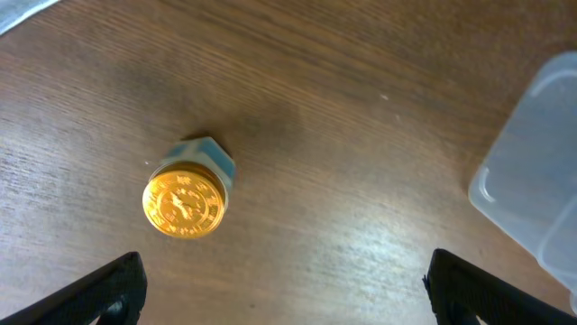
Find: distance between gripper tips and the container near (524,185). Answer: approximately 21.9 centimeters
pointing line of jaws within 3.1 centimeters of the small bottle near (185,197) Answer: no
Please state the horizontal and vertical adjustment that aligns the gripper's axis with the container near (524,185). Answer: right 17.9 centimeters, down 4.0 centimeters
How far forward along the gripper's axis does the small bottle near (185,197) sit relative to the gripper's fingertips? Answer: approximately 4.6 centimeters
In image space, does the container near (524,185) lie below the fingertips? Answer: no
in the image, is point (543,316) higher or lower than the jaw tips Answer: lower
